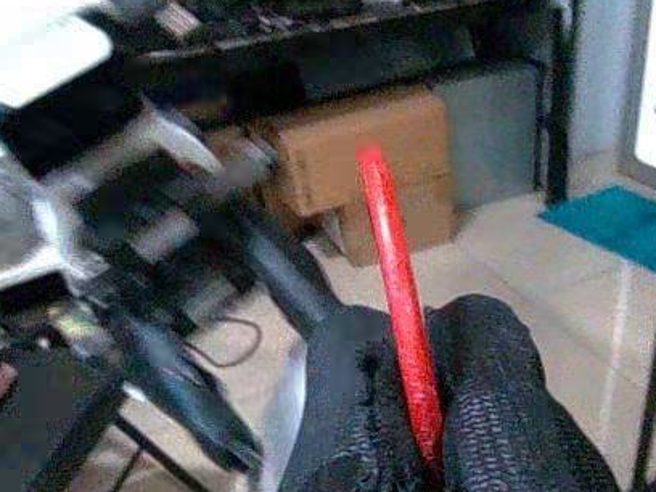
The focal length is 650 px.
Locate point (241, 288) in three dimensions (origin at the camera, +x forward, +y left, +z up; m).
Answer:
(0.211, 0.027, -0.014)

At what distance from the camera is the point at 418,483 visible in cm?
6.1

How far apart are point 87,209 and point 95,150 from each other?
1.7 centimetres

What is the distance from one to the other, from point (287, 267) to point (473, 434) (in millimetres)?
137

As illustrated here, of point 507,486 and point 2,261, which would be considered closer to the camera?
point 507,486

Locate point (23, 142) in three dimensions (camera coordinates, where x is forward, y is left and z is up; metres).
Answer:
(0.184, 0.081, 0.028)

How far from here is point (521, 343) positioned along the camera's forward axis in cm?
8.0

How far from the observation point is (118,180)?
0.20 meters

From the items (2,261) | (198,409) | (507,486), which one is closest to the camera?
(507,486)

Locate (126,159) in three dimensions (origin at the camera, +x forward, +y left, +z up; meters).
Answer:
(0.201, 0.059, 0.025)

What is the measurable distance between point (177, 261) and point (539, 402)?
15.5cm

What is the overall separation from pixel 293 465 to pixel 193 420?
4.52 inches

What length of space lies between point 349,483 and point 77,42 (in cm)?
15.3

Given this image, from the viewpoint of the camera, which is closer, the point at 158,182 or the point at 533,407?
the point at 533,407

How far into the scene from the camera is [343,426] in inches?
2.62

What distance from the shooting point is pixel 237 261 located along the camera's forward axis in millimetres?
206

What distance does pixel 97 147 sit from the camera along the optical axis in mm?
197

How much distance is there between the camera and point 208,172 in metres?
0.20

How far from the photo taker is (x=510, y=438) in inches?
2.38

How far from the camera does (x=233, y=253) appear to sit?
8.05 inches

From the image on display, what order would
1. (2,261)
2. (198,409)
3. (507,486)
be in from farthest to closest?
(2,261) > (198,409) > (507,486)
